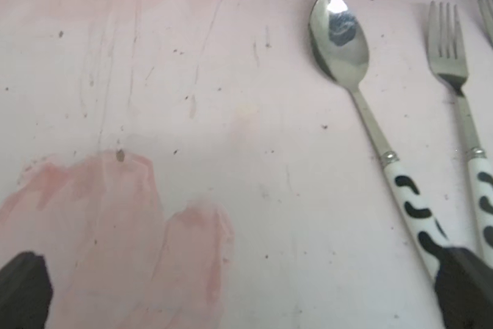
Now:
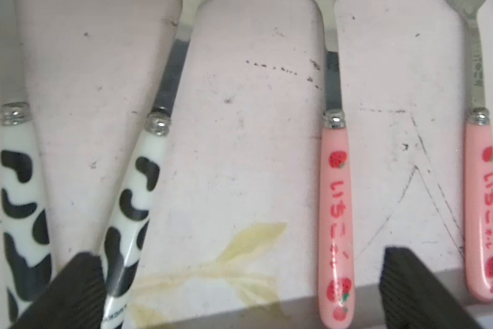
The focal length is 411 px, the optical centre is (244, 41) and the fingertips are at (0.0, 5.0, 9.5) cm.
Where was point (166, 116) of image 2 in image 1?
[480, 147]
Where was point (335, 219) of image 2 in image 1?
out of view
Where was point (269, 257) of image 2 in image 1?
out of view
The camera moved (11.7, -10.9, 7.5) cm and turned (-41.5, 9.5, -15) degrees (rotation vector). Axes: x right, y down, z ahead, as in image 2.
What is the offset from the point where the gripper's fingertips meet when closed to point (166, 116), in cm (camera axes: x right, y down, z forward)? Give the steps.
Match in image 1: (480, 147)
Lens distortion: small
With the camera's turn undone = (480, 147) rotated by (41.5, -9.5, 15) degrees = (408, -111)
Shift in x = 408 − 166 = 242 px
Pixels from centre = 408 − 244 = 164 px
Depth = (focal length × move right − pixels from centre × move ahead) / shift = (411 × 11.7 − 164 × 7.5) / 242 = (4808.7 − 1230) / 242 = 3578.7 / 242 = 14.8 cm
Right of the camera ≈ -2.8 cm
Down from the camera ≈ 2.5 cm
Offset = (right, down, depth) − fingertips = (-2.8, 2.5, 14.8) − (0.0, 5.0, 9.5) = (-2.8, -2.5, 5.3) cm
Would the fingertips close on that exact spot? no
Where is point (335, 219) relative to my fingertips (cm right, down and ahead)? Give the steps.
Match in image 1: out of view, so can't triangulate
Depth ≈ 16.4 cm
Right of the camera ≈ 3.7 cm
Down from the camera ≈ 6.6 cm
Offset = (right, down, depth) − fingertips = (3.7, 6.6, 16.4) − (0.0, 5.0, 9.5) = (3.7, 1.6, 6.9) cm
Would the fingertips close on that exact spot? no
